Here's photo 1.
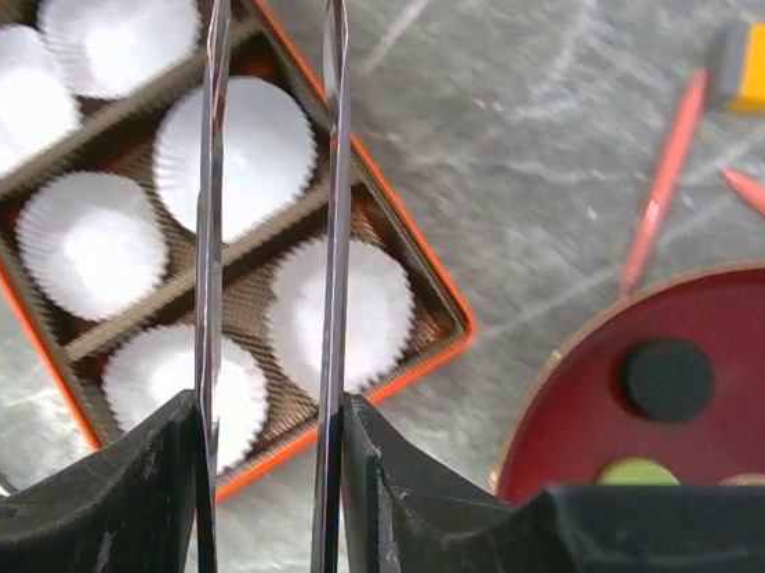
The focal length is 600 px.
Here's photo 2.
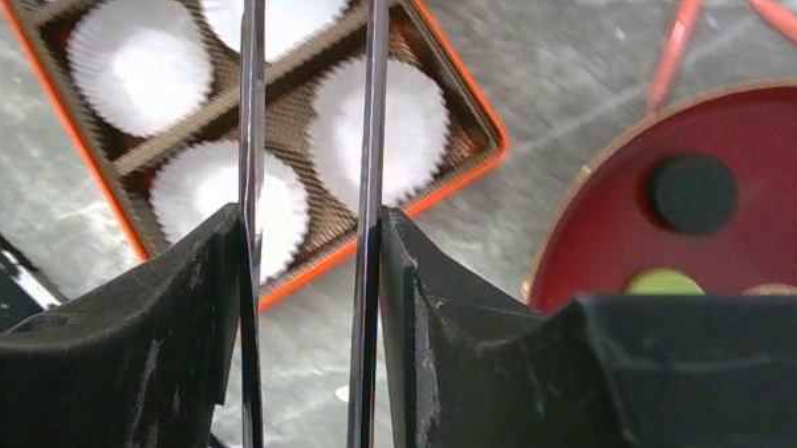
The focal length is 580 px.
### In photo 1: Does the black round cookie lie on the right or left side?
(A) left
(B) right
(B)

